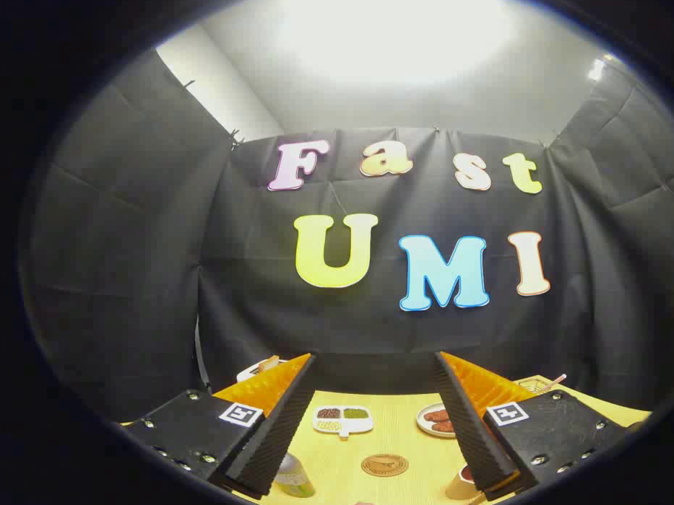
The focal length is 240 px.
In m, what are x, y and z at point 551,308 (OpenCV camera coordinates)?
(0.845, 0.252, 0.631)

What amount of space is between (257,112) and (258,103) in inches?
6.29

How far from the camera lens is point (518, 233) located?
75.7 centimetres

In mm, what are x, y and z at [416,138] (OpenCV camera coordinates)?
(369, -665, 1014)

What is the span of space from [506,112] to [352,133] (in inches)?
68.77

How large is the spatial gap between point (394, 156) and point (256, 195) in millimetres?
655

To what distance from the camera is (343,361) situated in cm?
73.4

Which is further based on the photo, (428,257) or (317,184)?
(317,184)

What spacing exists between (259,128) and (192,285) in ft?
6.606

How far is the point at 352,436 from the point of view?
39.1 centimetres

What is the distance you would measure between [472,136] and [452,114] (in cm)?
120.4

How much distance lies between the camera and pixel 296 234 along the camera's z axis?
0.909 metres

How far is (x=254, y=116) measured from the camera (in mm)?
1950

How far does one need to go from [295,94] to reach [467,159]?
2.090m

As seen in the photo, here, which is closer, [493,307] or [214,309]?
[493,307]

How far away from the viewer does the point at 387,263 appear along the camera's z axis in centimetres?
81.6

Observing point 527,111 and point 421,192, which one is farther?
point 527,111

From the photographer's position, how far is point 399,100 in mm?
1796

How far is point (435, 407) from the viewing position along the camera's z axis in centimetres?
46.0

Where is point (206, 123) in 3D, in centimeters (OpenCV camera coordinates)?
(-76.2, -81.2, 95.8)

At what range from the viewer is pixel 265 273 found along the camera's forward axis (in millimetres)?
877

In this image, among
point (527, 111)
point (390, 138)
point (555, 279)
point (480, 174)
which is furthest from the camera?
point (527, 111)

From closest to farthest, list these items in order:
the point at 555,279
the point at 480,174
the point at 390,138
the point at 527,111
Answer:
1. the point at 555,279
2. the point at 480,174
3. the point at 390,138
4. the point at 527,111
